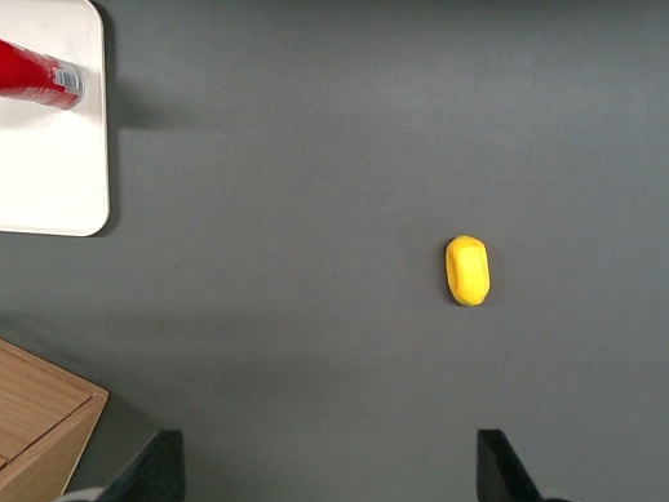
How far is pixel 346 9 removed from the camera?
1.821 ft

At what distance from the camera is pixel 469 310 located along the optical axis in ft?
1.98

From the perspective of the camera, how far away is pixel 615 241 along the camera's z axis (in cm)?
58.4

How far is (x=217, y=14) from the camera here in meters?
0.56

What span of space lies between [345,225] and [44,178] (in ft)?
1.17

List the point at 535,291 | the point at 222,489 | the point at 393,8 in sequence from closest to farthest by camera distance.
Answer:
1. the point at 393,8
2. the point at 535,291
3. the point at 222,489

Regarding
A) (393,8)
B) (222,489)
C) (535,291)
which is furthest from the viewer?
(222,489)

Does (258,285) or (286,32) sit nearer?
(286,32)

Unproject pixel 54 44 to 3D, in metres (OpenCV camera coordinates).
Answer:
(-0.312, -0.231, 0.574)

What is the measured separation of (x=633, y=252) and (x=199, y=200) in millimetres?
525

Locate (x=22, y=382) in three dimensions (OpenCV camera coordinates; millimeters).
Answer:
(-361, 153, 583)

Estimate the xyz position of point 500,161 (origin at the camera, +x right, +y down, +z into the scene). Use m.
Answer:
(0.193, -0.104, 0.575)

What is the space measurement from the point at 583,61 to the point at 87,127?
1.870 feet

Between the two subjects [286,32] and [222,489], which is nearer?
[286,32]

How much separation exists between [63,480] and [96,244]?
0.962 feet

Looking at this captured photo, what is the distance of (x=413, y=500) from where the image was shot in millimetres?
651

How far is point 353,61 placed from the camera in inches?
22.18

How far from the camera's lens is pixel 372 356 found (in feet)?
2.03

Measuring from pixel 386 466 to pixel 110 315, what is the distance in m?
0.40

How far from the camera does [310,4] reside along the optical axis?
556mm

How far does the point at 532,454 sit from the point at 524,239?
0.29 m

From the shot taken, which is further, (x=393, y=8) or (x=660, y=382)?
(x=660, y=382)

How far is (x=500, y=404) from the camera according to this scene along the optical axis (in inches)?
24.55
